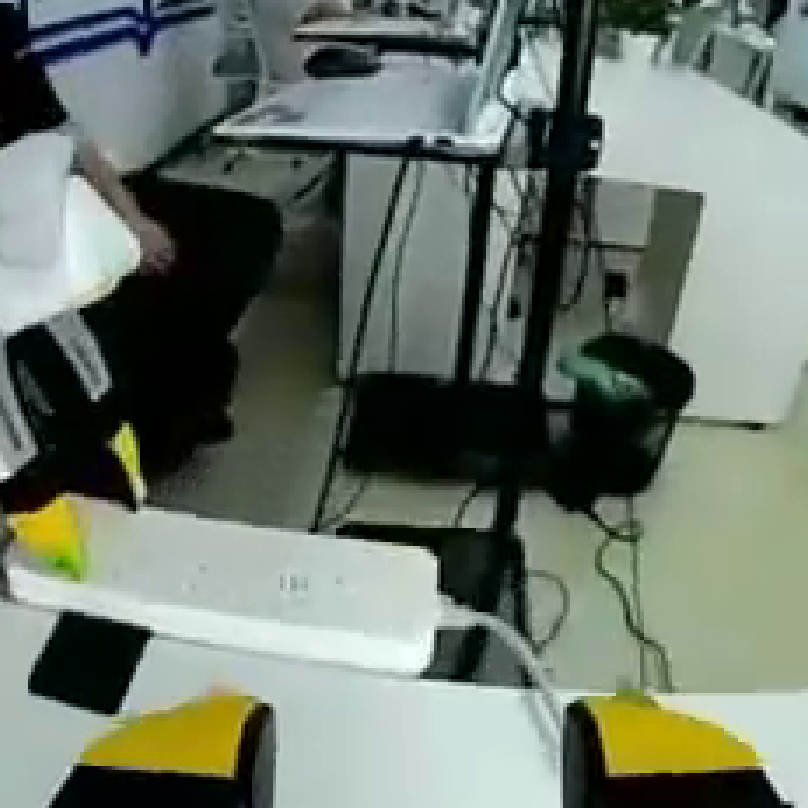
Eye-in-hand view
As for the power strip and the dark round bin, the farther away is the dark round bin.
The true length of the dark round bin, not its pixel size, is 347 mm.
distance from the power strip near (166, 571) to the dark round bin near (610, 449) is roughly 1295 mm
